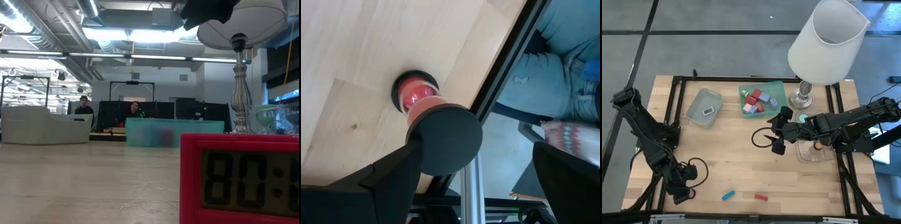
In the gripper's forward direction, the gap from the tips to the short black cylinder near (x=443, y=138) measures 0.008 m.
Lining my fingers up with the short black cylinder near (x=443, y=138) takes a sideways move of 0.019 m to the left.
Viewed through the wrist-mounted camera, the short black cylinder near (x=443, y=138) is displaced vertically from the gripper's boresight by 0.002 m up.
